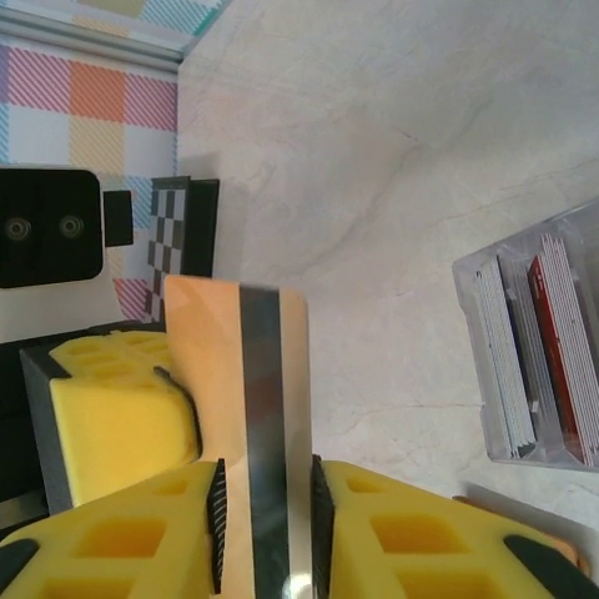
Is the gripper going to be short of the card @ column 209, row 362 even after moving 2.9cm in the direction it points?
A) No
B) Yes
A
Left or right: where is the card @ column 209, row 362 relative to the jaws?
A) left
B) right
A
